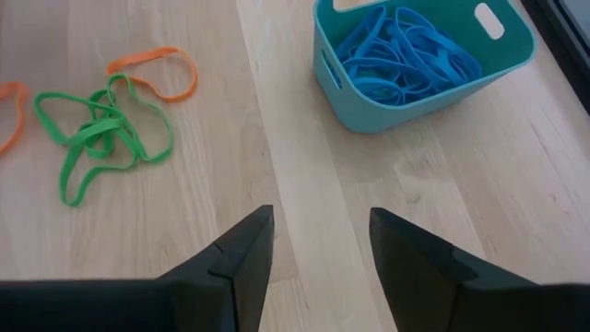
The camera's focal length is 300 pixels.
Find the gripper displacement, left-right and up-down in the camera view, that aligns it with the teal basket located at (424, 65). Move 8.7 cm to the right and 4.9 cm up.
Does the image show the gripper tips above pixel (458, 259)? Yes.
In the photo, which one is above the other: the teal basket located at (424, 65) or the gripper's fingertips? In the photo, the teal basket located at (424, 65) is above the gripper's fingertips.
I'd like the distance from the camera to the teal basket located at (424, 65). The teal basket located at (424, 65) sits about 22.5 cm away.
